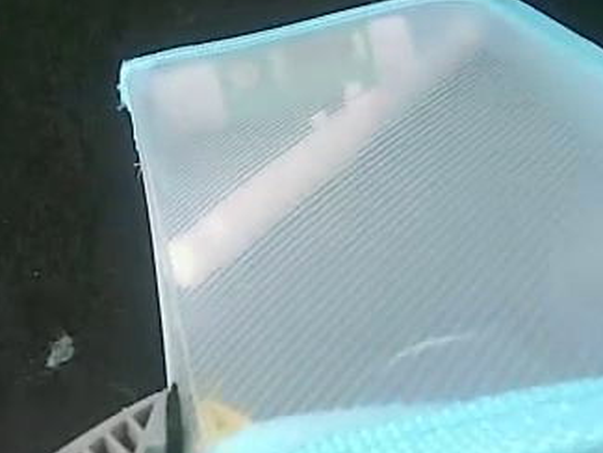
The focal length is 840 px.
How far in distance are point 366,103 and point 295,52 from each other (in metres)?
0.030

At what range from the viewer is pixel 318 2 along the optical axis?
0.288 m

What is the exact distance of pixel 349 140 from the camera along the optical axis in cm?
25.2

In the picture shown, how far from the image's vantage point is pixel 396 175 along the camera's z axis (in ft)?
0.778

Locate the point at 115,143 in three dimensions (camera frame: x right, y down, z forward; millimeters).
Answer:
(-63, -28, 286)

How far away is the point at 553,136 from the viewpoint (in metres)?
0.231

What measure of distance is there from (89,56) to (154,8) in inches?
1.07

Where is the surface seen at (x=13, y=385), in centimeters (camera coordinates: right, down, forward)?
(-9.8, 5.4, 28.2)

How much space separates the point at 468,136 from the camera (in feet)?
0.788

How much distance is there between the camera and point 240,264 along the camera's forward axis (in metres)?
0.219

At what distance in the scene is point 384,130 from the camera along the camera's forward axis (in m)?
0.251

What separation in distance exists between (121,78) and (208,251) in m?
0.090

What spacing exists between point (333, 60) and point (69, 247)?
10.7 centimetres

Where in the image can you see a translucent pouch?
(431, 258)

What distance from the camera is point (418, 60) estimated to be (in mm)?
266
